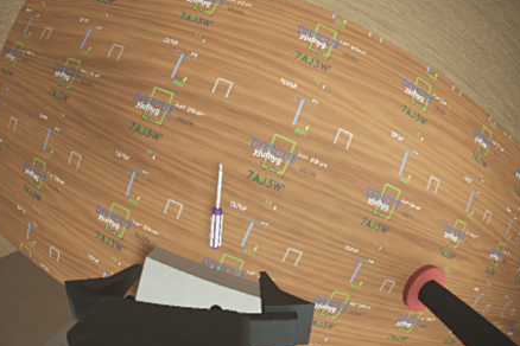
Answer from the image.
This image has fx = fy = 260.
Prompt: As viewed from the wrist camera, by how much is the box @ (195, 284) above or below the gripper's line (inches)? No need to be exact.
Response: It's 4 inches down.

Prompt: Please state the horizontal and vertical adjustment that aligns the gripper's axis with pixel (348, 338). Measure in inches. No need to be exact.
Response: 8 inches right and 10 inches down to line up with pixel (348, 338).

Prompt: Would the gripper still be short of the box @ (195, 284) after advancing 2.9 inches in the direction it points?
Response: Yes

